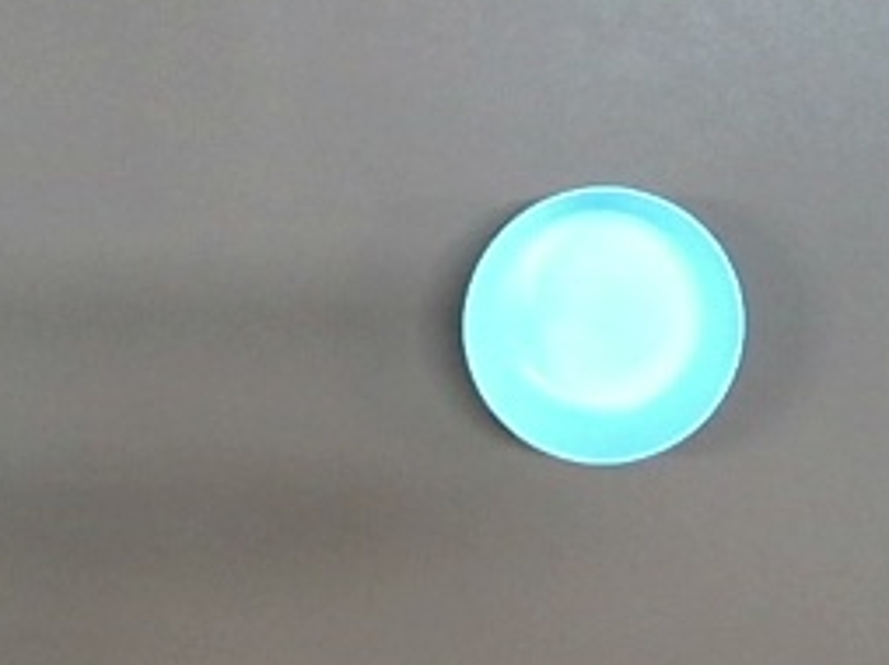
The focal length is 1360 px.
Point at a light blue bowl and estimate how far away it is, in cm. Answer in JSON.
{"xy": [603, 323], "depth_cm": 62.1}
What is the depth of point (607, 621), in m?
0.651
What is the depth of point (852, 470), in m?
0.634
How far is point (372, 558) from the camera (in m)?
0.649
